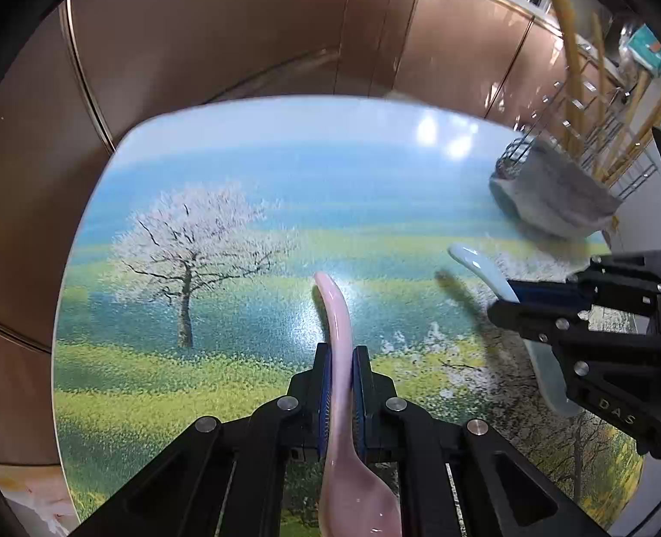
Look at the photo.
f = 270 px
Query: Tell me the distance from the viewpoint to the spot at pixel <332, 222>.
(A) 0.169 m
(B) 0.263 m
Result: A
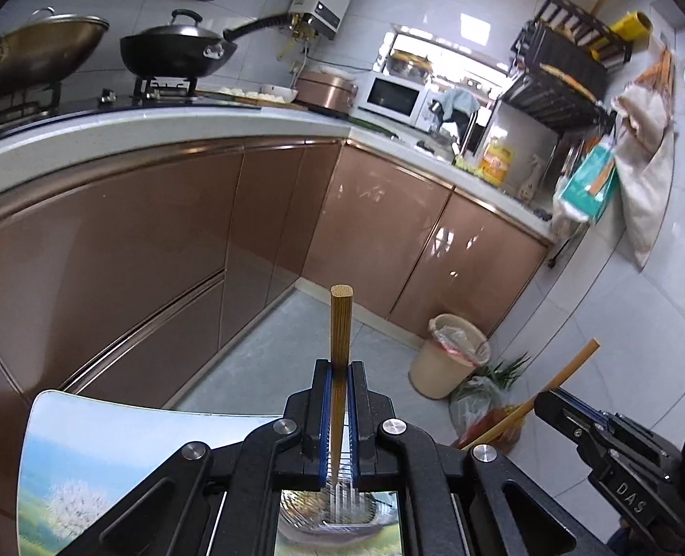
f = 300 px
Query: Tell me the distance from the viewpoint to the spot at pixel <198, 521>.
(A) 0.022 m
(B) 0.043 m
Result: B
